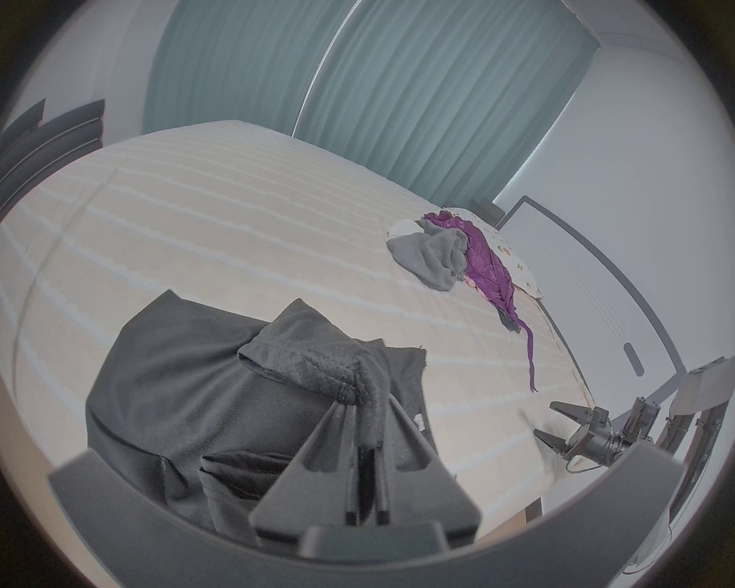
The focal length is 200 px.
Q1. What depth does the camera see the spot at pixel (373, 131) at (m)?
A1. 1.162

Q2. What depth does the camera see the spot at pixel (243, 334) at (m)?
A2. 0.167

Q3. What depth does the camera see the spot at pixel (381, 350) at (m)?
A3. 0.234

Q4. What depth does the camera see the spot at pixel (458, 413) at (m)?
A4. 0.238

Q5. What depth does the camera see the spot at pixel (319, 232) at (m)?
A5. 0.367

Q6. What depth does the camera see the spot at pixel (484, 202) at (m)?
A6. 1.466

